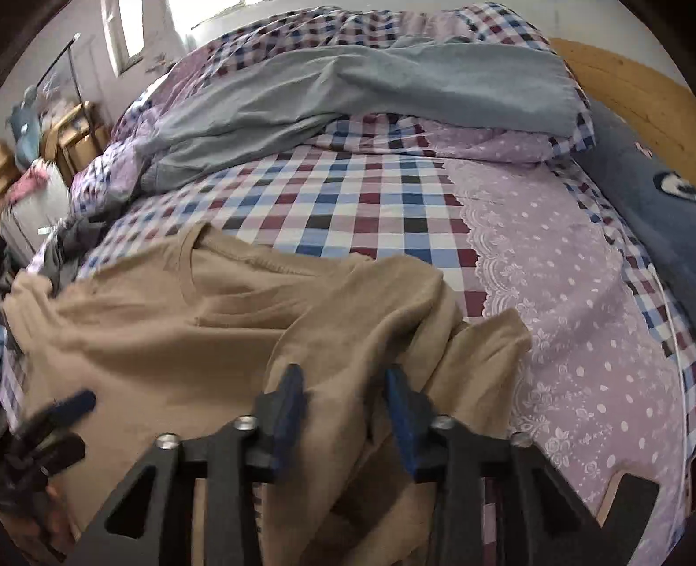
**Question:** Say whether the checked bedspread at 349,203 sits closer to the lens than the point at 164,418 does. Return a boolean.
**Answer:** false

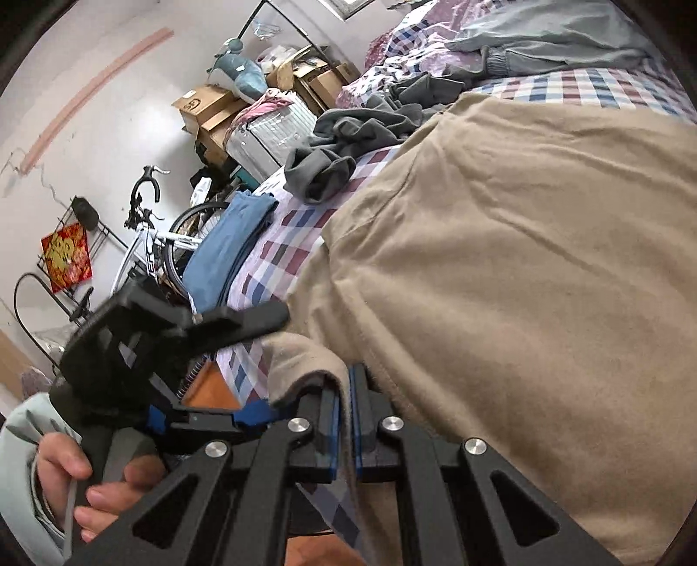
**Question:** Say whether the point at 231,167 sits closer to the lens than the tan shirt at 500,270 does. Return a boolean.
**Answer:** false

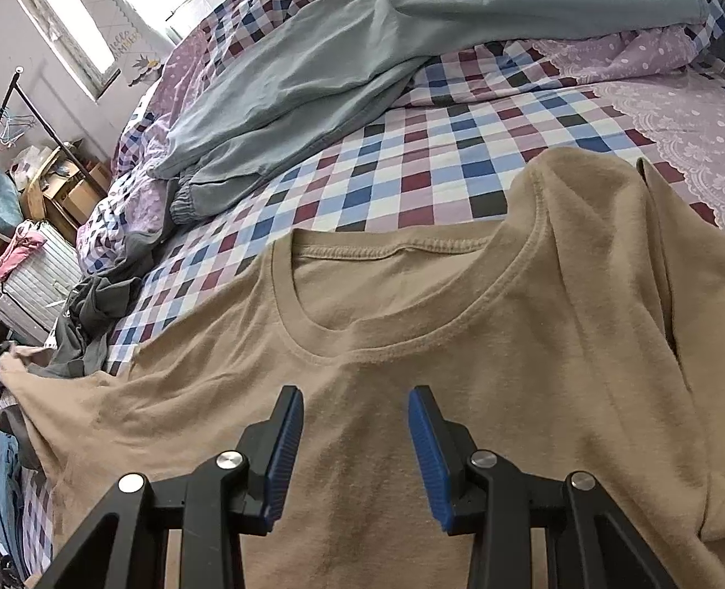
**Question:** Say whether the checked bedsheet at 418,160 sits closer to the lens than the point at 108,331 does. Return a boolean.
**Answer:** true

